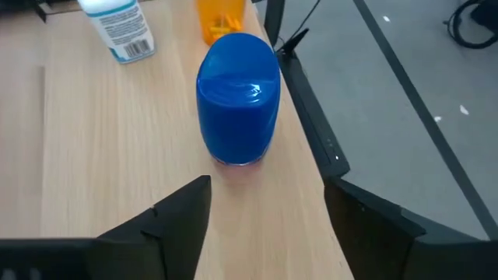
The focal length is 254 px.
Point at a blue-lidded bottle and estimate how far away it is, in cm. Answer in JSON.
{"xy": [237, 96], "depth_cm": 11.2}
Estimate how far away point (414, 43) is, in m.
1.480
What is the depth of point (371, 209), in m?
0.074
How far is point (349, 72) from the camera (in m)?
1.386
